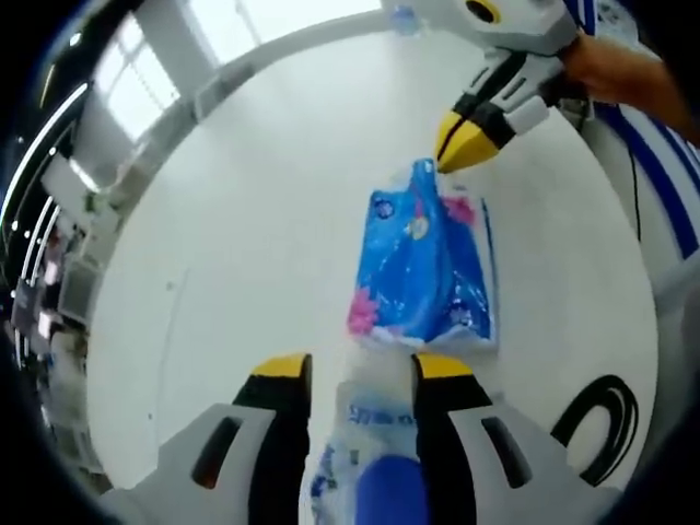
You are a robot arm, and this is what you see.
Depth-wise, the blue pack located at column 421, row 273 or the white table located at column 241, row 253: which comes first? the blue pack
Of point column 380, row 172 and the pouch located at column 366, row 436, which is a longer way from the camera? point column 380, row 172
distance camera point column 525, row 386
Answer in cm. ~11.1 centimeters
Which of these two is further from the camera: point column 498, row 238, point column 385, row 409? point column 498, row 238
